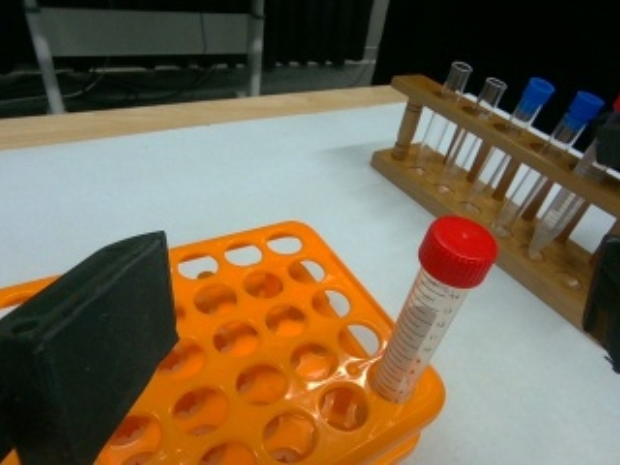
- Depth estimate for the red-capped tube seen at (436, 303), please. Measure in centimeters. Answer in JSON.
- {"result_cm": 12.4}
- Depth estimate for the orange tray seen at (268, 336), please. Measure in centimeters. Answer in JSON.
- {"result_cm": 17.2}
- Depth estimate for point (217, 78), please. Measure in centimeters. Answer in JSON.
- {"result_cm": 212.5}
- Depth estimate for point (376, 307), please. Measure in centimeters. Answer in JSON.
- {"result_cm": 19.1}
- Depth estimate for point (198, 33), please. Measure in centimeters. Answer in JSON.
- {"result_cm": 164.4}
- Depth estimate for point (469, 411), please. Measure in centimeters. Answer in JSON.
- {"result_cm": 20.9}
